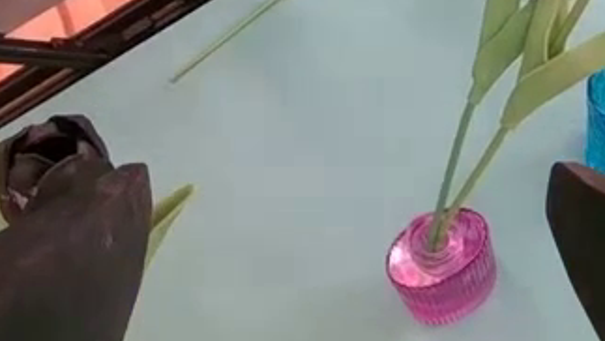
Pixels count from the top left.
> Seen from the wrist camera, should the robot steer its gripper right or left to retreat from the small pink vase seen at (x=441, y=266)?
(A) right
(B) left
(B)
> Is a leftward sweep from the image centre the one that risks meeting the small pink vase seen at (x=441, y=266)?
(A) yes
(B) no
(B)
